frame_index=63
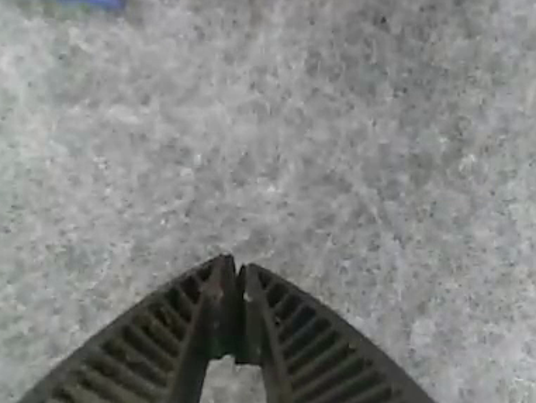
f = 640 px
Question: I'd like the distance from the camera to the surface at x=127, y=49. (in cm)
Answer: That's 12.9 centimeters.

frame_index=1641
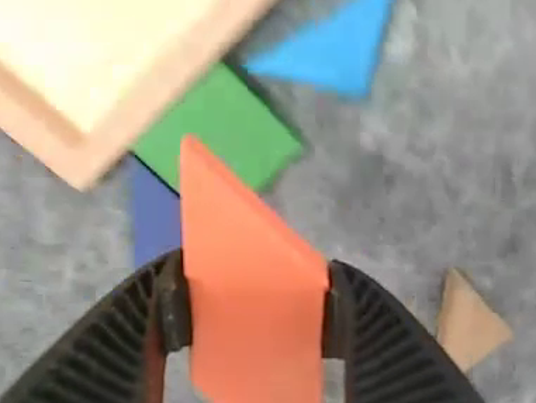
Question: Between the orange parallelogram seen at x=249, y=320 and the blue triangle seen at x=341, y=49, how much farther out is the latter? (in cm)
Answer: 5.2 centimeters.

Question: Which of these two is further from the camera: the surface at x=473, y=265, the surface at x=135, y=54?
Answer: Probably the surface at x=473, y=265.

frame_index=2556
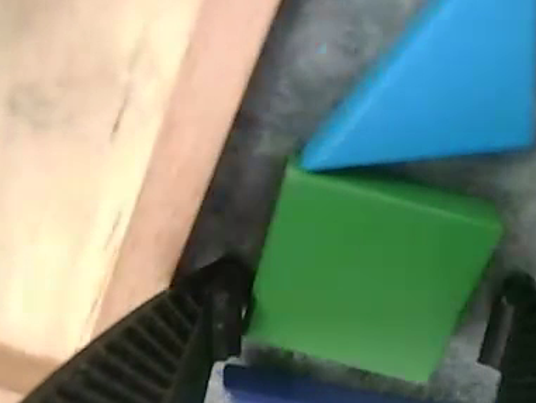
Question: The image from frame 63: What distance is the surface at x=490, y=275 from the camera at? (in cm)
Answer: Roughly 15.5 centimeters from the viewpoint.

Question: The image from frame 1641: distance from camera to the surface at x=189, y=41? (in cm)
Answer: Roughly 17.4 centimeters from the viewpoint.

